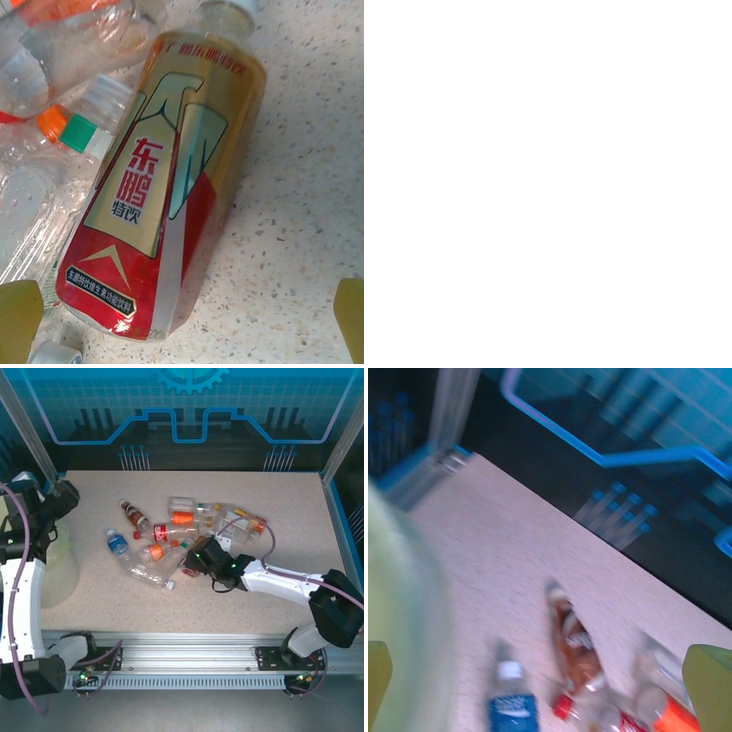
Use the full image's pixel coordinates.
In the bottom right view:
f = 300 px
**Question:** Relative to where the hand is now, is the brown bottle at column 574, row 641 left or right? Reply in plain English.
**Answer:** Relative to the end effector, the brown bottle at column 574, row 641 falls on the right.

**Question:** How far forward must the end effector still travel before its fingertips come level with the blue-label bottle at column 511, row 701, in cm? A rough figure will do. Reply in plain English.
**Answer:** In the pointing direction, the distance still to close between the jaws and the blue-label bottle at column 511, row 701 is 16 cm.

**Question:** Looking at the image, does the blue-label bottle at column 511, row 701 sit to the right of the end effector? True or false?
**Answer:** False

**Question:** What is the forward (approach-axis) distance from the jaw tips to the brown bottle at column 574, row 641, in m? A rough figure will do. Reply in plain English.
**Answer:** The along-axis distance from the fingertips to the brown bottle at column 574, row 641 works out to 0.26 m.

